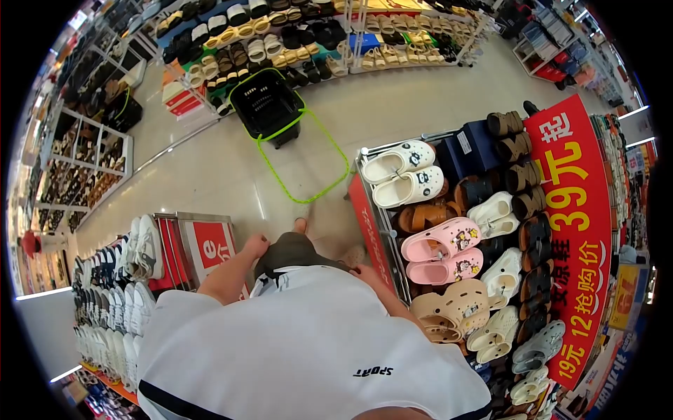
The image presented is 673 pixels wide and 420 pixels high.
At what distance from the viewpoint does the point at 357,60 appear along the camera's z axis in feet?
4.76

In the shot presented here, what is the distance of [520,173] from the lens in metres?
0.55

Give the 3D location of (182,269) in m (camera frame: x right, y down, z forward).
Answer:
(-0.685, 0.249, 0.775)

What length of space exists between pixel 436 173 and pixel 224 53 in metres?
1.49

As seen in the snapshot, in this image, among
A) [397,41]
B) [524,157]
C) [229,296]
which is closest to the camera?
[229,296]

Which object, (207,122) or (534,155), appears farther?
(207,122)

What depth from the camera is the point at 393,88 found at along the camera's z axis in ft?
5.45

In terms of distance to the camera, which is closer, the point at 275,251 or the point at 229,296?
the point at 229,296

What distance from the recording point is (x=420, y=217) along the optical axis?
66.5cm

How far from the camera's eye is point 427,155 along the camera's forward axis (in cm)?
62.4

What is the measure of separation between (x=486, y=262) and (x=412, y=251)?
0.35 metres

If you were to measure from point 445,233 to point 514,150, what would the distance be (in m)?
0.44

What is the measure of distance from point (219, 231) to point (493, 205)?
142.0 cm

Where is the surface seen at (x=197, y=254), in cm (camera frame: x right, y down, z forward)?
(-67.2, 19.7, 89.5)

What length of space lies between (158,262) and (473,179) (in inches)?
51.10

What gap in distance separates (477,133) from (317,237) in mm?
1211

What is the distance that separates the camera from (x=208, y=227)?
3.523 ft

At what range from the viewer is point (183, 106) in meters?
1.24

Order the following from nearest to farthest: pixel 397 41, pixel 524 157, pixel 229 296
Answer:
pixel 229 296 → pixel 524 157 → pixel 397 41

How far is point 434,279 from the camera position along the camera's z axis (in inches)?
24.69

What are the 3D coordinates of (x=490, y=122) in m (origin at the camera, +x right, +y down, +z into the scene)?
(0.572, -0.337, 0.573)

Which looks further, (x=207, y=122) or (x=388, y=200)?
(x=207, y=122)

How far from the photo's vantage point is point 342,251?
1495 mm
